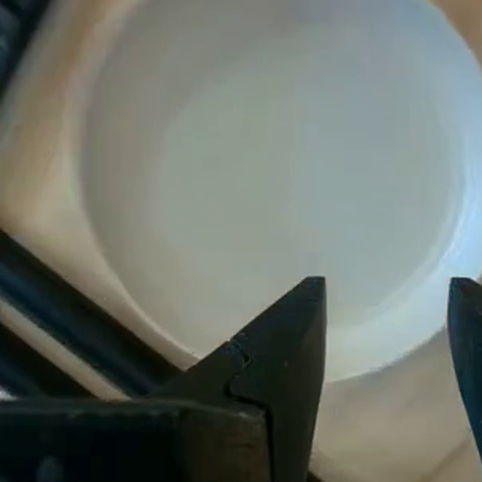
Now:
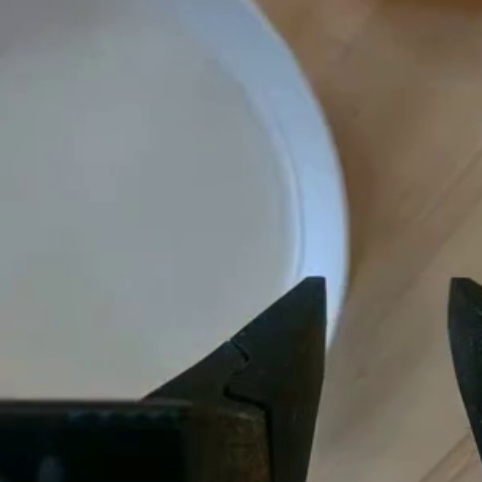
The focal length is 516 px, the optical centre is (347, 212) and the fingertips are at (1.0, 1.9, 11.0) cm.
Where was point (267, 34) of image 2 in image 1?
[456, 40]
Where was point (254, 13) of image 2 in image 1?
[446, 24]
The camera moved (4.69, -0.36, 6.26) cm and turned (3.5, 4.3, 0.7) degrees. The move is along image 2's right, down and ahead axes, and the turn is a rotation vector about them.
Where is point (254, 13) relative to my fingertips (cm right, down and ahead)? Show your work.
Same point in image 1: (446, 24)
Lens distortion: small
With the camera's turn undone = (446, 24) rotated by (-3.5, -4.3, -0.7) degrees = (403, 60)
Disparity in x = 403 − 254 = 149 px
Pixels from centre = 403 − 347 = 56 px
Depth = (focal length × move right − pixels from centre × move ahead) ÷ disparity = (516 × 4.69 − 56 × 6.26) ÷ 149 = (2420.04 − 350.56) ÷ 149 = 2069.48 ÷ 149 = 13.9 cm
Right of the camera = (x − centre x) × depth ÷ focal length = (254 − 347) × 13.9 ÷ 516 = -2.5 cm
Down from the camera = (y − centre y) × depth ÷ focal length = (13 − 212) × 13.9 ÷ 516 = -5.4 cm
Offset = (right, down, depth) − fingertips = (-2.5, -5.4, 13.9) − (1.0, 1.9, 11.0) = (-3.5, -7.3, 2.9) cm
Would the fingertips close on that exact spot? no
